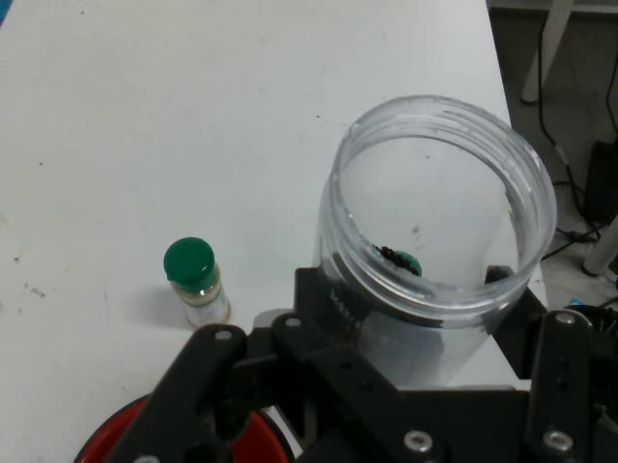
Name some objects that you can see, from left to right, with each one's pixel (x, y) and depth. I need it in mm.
small bottle green cap: [189, 263], 417 mm
red bowl: [262, 440], 399 mm

